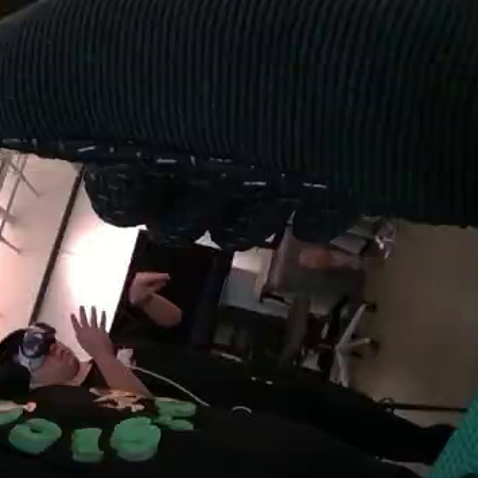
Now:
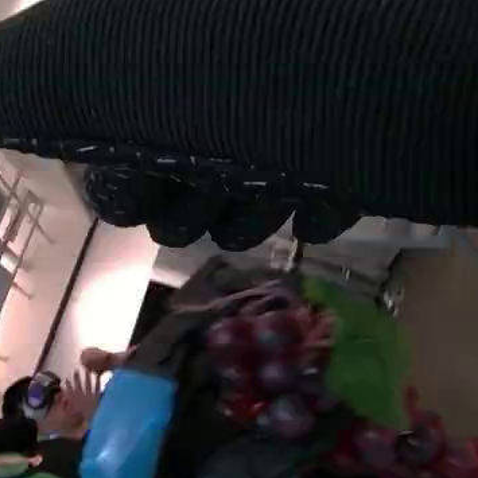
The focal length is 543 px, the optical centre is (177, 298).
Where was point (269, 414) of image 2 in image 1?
moved
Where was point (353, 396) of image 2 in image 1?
moved
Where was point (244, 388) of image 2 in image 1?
moved
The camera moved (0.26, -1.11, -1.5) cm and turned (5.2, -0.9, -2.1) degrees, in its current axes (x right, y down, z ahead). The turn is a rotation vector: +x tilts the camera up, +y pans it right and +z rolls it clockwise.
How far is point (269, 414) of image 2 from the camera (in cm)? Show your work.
Same point in image 1: it moved, so can't triangulate
Depth ≈ 19.0 cm
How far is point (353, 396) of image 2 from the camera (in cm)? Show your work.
Same point in image 1: it moved, so can't triangulate
Depth ≈ 19.1 cm
